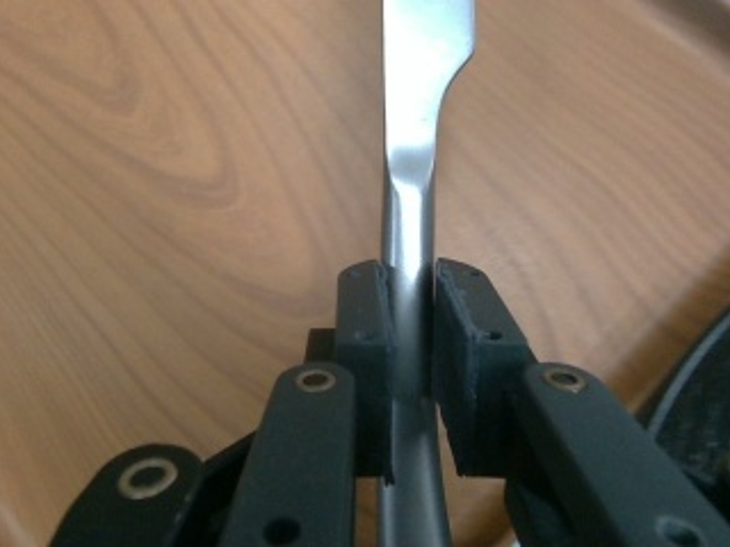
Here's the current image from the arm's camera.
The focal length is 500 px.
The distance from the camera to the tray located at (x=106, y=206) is 158 mm.
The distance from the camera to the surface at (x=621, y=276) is 146 mm.
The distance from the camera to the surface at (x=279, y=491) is 50 mm.
